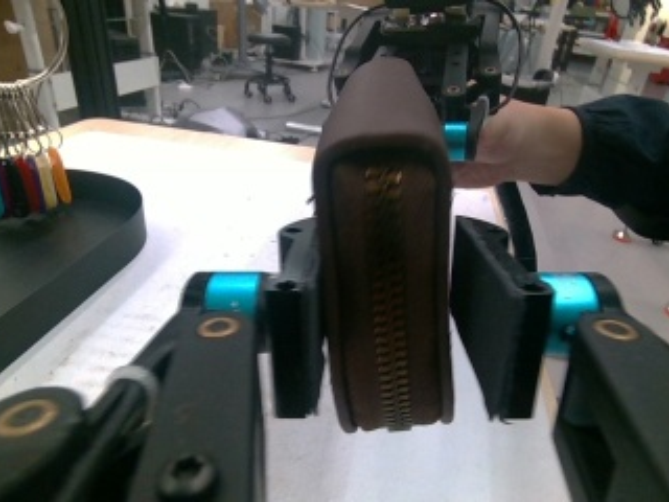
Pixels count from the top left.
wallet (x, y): x=387, y=210
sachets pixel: Not in the image.
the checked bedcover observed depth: Not in this picture.
